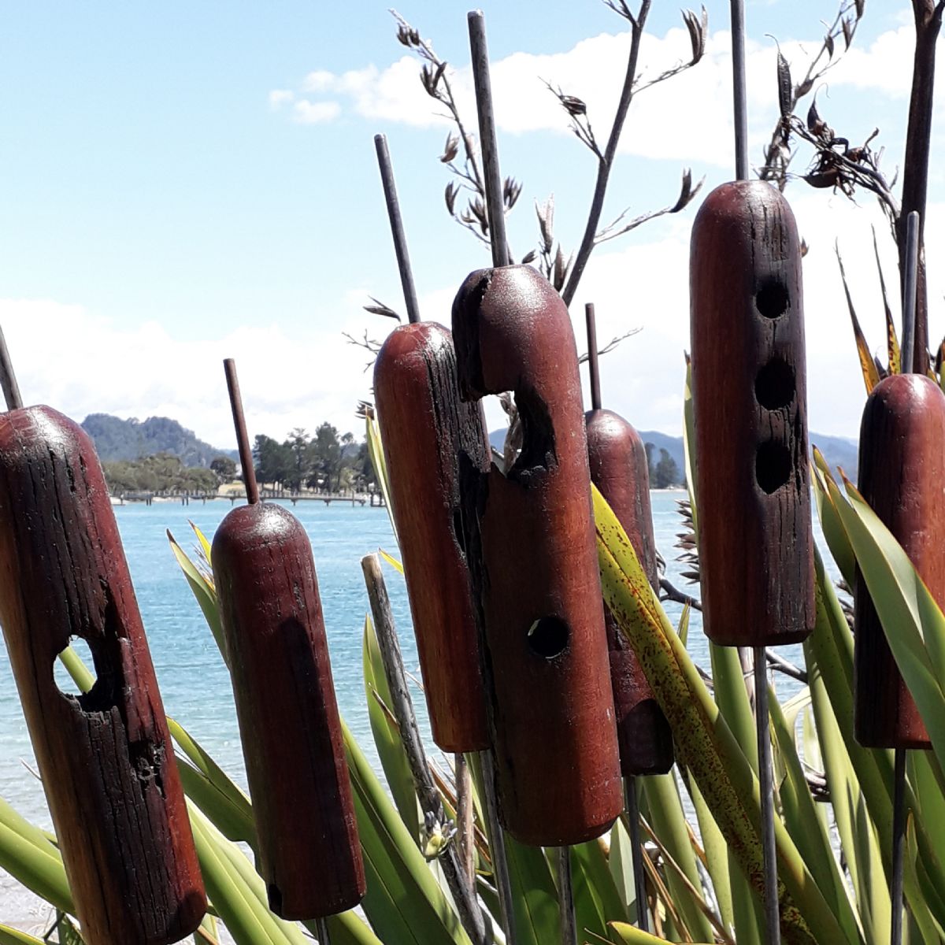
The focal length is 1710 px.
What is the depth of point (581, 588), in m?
1.394
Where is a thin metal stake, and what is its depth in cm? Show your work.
Pixel: (487, 138)
Edges: (474, 9), (501, 264)
Span in the image = √((501 − 474)² + (264 − 9)²) = 256 px
Actual span ≈ 20.7 cm
Depth = focal length × actual span / span in the image = 1710 × 20.7 / 256 = 138.3 cm
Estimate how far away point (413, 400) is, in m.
1.413
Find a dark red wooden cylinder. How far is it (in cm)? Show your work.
Pixel: (538, 568)
Edges: (514, 265), (561, 842)
Span in the image = √((561 − 514)² + (842 − 265)²) = 579 px
Actual span ≈ 46.6 cm
Depth = focal length × actual span / span in the image = 1710 × 46.6 / 579 = 137.6 cm
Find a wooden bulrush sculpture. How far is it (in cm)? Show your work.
Pixel: (627, 672)
Edges: (589, 303), (646, 927)
Span in the image = √((646 − 589)² + (927 − 303)²) = 627 px
Actual span ≈ 60.1 cm
Depth = focal length × actual span / span in the image = 1710 × 60.1 / 627 = 163.9 cm
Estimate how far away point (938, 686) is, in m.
1.476
